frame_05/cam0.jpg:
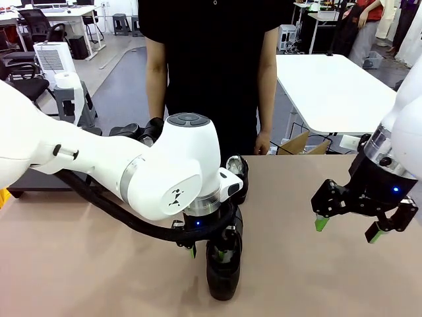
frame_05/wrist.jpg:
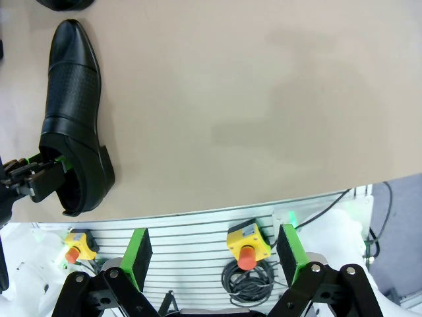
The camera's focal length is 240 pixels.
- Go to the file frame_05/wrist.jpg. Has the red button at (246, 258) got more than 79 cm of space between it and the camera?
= No.
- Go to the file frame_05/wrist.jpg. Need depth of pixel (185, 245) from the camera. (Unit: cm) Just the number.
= 59.0
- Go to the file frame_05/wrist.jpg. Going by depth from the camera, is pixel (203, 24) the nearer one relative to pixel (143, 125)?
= Yes.
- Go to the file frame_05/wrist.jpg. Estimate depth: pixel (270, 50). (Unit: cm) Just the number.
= 26.0
